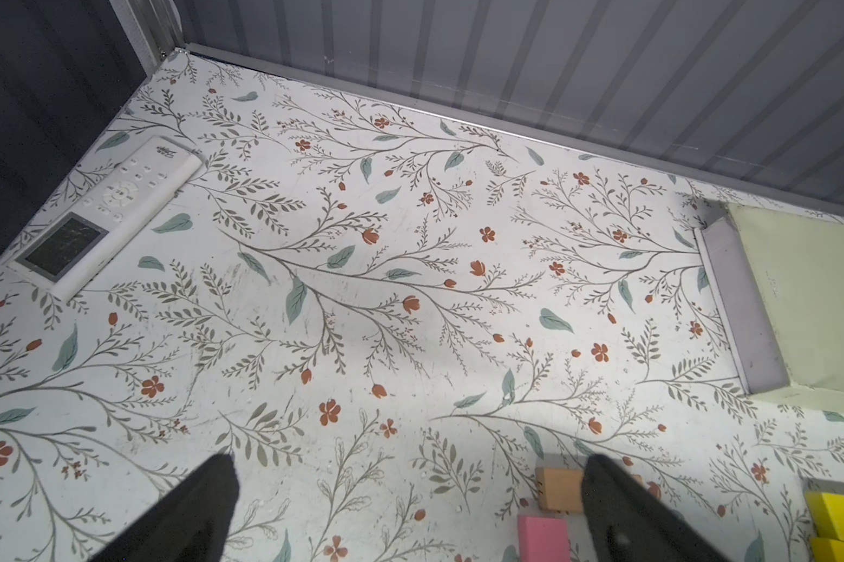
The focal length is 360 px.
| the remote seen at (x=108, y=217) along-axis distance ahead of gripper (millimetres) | 224 |
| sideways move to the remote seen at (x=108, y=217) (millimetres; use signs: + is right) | -248 |
